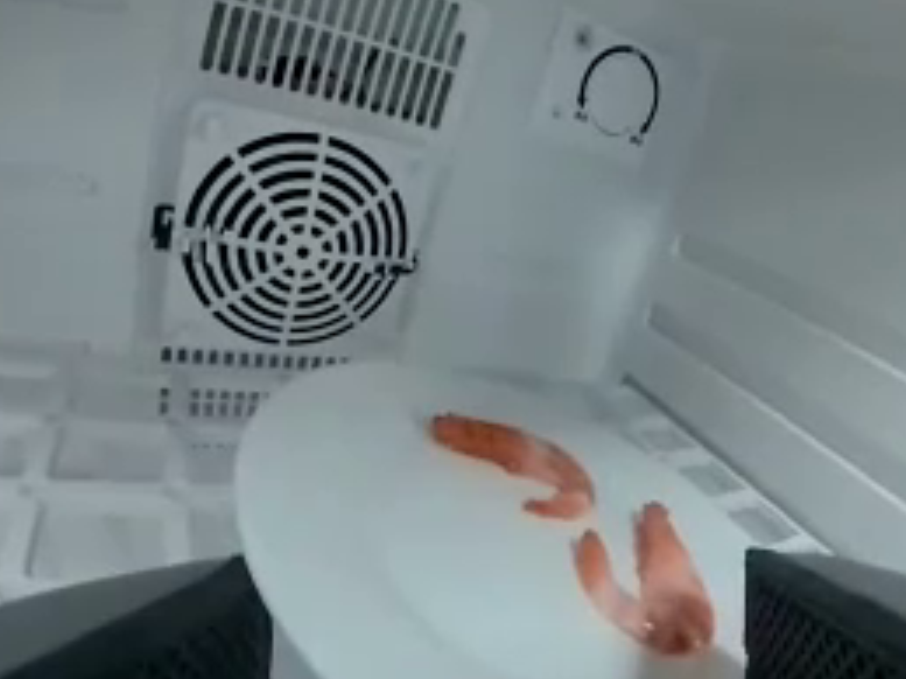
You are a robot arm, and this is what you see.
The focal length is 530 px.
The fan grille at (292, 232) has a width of 8cm.
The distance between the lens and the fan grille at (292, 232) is 17cm.
